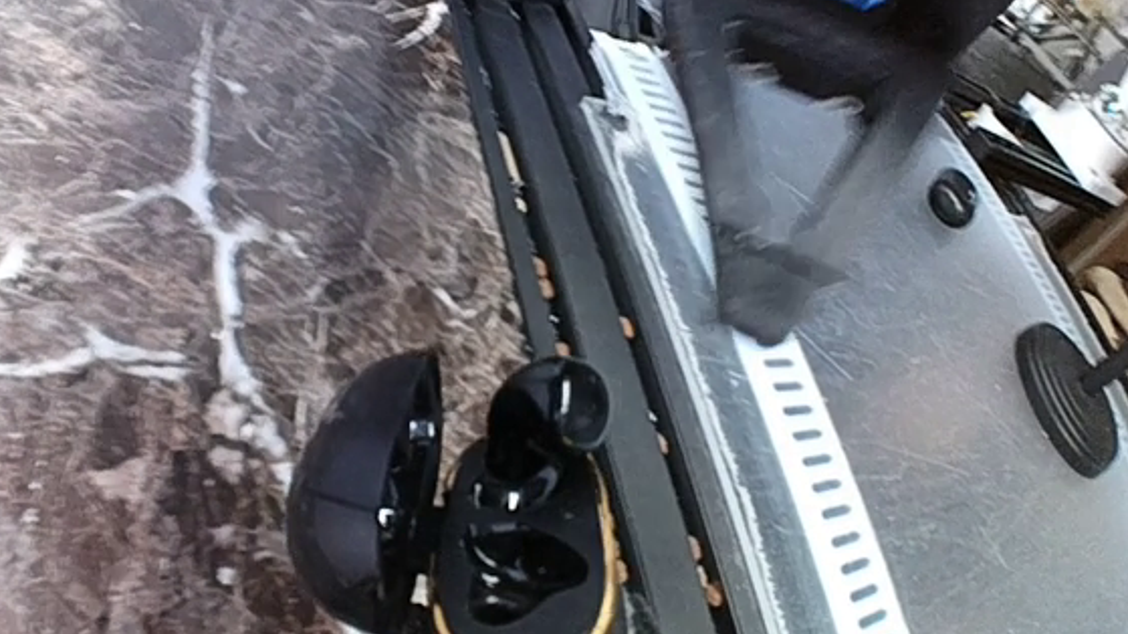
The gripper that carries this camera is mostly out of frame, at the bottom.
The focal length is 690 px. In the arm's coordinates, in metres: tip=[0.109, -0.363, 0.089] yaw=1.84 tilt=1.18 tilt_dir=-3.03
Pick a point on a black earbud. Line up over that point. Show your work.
Black earbud: pixel (547, 418)
Going straight down, the gripper lands at: (522, 628)
Gap right in the image ≈ -0.002 m
Gap up in the image ≈ 0.026 m
Image right, in the arm's axes = (cos(yaw), sin(yaw)) = (cos(1.84), sin(1.84)) = (-0.266, 0.964)
Image up, in the arm's axes = (-sin(yaw), cos(yaw)) = (-0.964, -0.266)
Move = gap right × image right + gap up × image up = -0.002 × (-0.266, 0.964) + 0.026 × (-0.964, -0.266) = (-0.025, -0.009) m
New position = tip + move = (0.109, -0.363) + (-0.025, -0.009) = (0.084, -0.372) m
Length of the move = √((-0.025)² + (-0.009)²) = 0.027 m
Lined up to begin with (within 0.02 m)? 0.027 ≥ 0.02, so no
